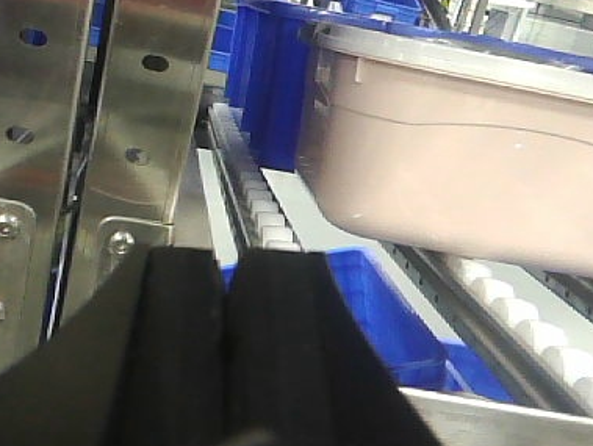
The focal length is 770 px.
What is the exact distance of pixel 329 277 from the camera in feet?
0.354

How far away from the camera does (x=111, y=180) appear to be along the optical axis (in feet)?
1.295

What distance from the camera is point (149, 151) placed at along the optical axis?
39.2cm

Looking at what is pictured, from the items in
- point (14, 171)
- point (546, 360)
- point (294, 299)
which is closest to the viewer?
point (294, 299)

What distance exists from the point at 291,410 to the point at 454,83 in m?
0.469

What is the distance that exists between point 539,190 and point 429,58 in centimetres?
15.3

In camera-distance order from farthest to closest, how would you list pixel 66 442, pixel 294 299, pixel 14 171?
pixel 14 171 > pixel 294 299 > pixel 66 442

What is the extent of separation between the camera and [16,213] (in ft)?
1.245

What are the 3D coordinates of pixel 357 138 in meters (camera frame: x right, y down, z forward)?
(0.042, -0.058, 0.534)

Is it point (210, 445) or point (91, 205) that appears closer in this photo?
point (210, 445)

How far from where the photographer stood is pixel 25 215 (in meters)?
0.380

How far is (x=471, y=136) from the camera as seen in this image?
555mm

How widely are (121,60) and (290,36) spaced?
0.410 m

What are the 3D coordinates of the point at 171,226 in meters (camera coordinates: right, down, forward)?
(-0.069, 0.002, 0.420)

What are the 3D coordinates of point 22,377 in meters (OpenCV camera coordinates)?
(-0.028, 0.016, 0.078)

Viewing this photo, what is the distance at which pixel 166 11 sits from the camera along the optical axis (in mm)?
362

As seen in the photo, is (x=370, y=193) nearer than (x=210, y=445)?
No

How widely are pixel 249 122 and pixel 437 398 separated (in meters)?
0.501

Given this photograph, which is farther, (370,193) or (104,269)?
(370,193)

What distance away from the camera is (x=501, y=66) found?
1.718 ft

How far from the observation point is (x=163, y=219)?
41.5cm

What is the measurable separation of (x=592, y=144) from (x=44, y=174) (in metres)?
0.393

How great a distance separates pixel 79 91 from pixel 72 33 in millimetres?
29
